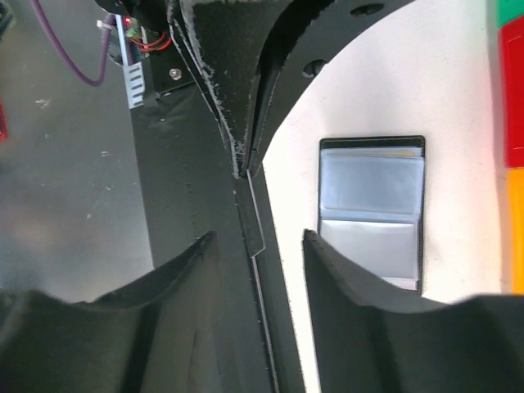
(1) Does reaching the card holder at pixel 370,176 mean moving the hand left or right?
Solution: right
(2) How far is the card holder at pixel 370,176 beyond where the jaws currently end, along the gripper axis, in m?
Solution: 0.139
